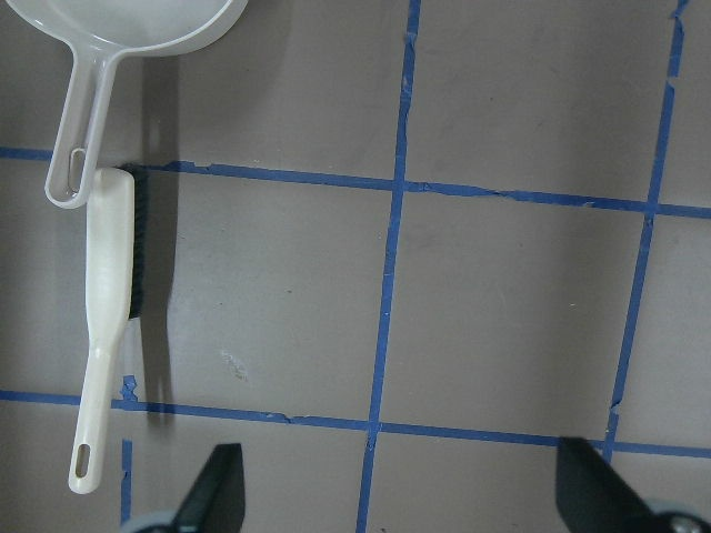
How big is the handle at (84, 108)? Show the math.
Actual size ~ 12.8 cm
Opposite edges: (65, 206), (96, 48)
Size in pixels = sqrt((96 - 65)**2 + (206 - 48)**2) = 161 px
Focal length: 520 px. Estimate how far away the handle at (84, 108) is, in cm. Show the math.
Depth = focal length * actual size / size in pixels = 520 * 12.8 / 161 = 41.3 cm
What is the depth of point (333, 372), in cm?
50.8
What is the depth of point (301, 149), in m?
0.477
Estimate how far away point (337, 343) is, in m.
0.504
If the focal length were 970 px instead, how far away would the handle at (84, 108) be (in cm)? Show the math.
Depth = focal length * actual size / size in pixels = 970 * 12.8 / 161 = 77.1 cm
